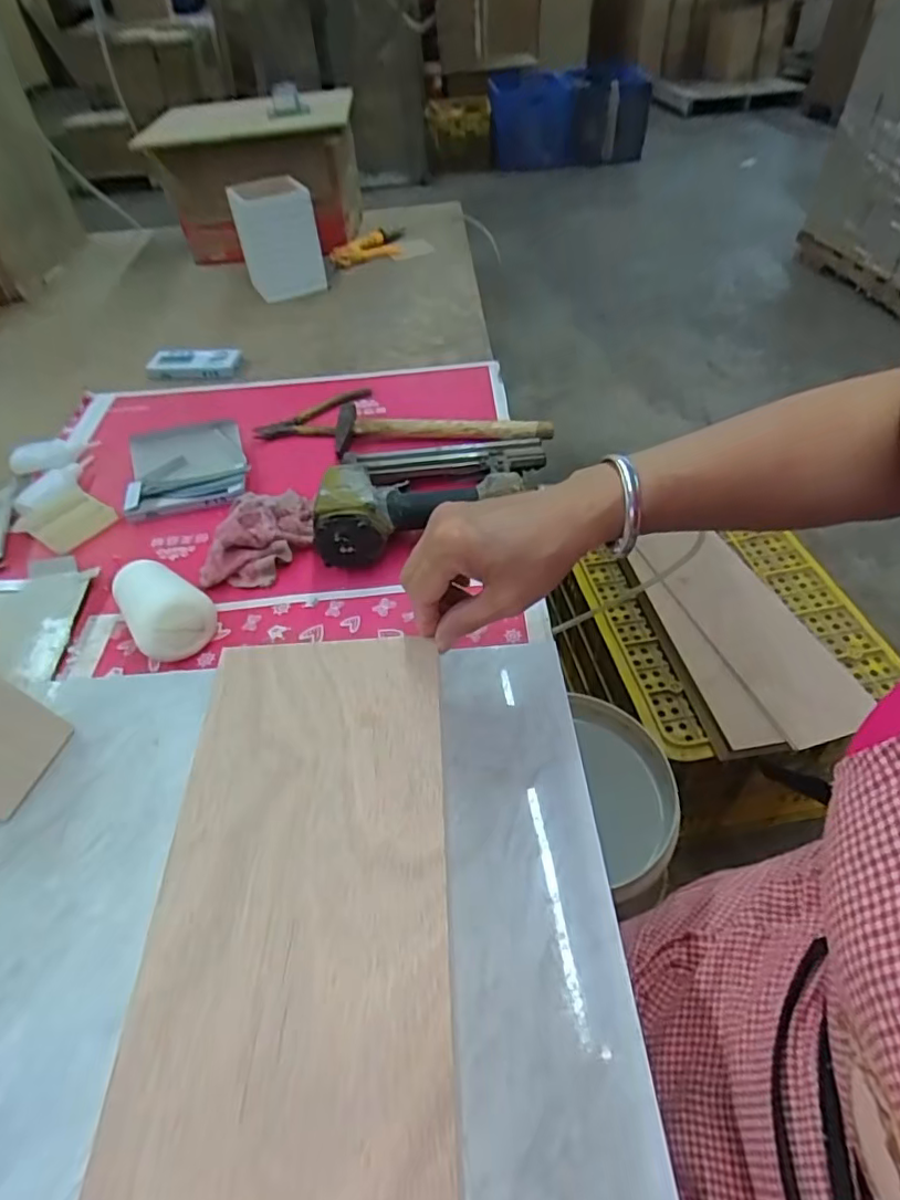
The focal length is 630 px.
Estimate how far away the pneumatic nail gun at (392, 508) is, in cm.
61.5
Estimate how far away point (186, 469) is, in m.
0.680
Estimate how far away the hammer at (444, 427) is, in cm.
71.4
